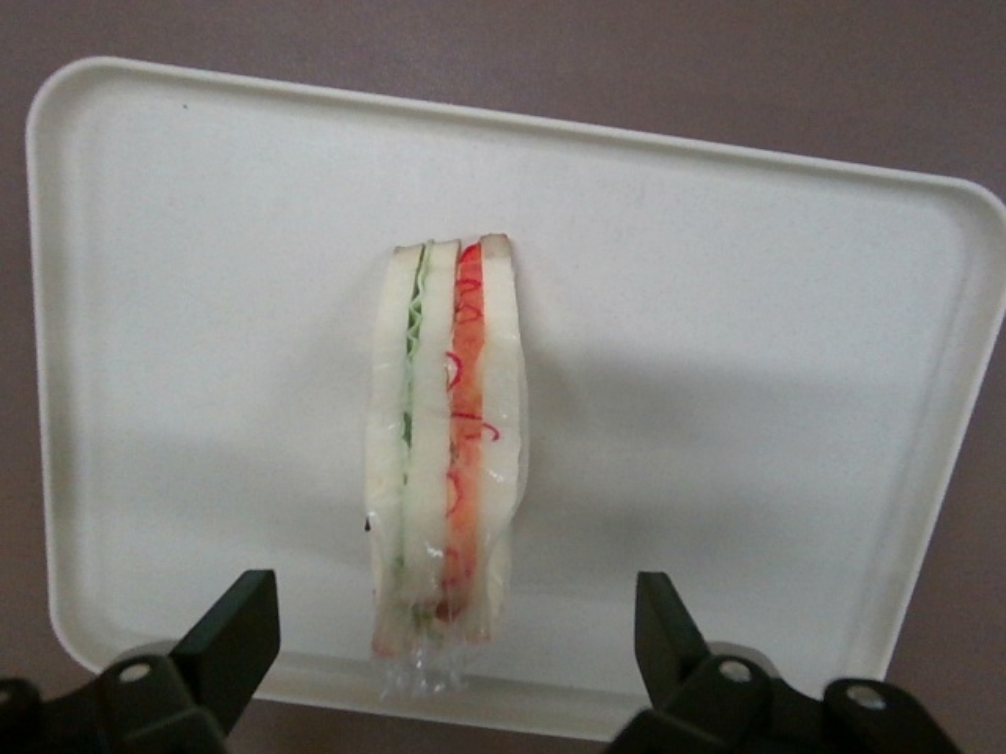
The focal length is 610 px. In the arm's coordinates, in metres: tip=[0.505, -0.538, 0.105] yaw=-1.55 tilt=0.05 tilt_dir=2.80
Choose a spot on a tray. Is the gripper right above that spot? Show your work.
Tray: at (760, 329)
Going straight down, the gripper lands at: (468, 538)
Offset right in the picture ~ 0.115 m
Offset up in the picture ~ 0.055 m
Picture right, in the arm's axes = (cos(yaw), sin(yaw)) = (cos(-1.55), sin(-1.55)) = (0.021, -1.000)
Picture up, in the arm's axes = (-sin(yaw), cos(yaw)) = (1.000, 0.021)
Move = offset right * picture right + offset up * picture up = 0.115 * (0.021, -1.000) + 0.055 * (1.000, 0.021) = (0.057, -0.114) m
New position = tip + move = (0.505, -0.538) + (0.057, -0.114) = (0.562, -0.652) m
Distance to move = sqrt(0.057**2 + (-0.114)**2) = 0.127 m
Lined up (within 0.02 m)? 0.127 >= 0.02, so no
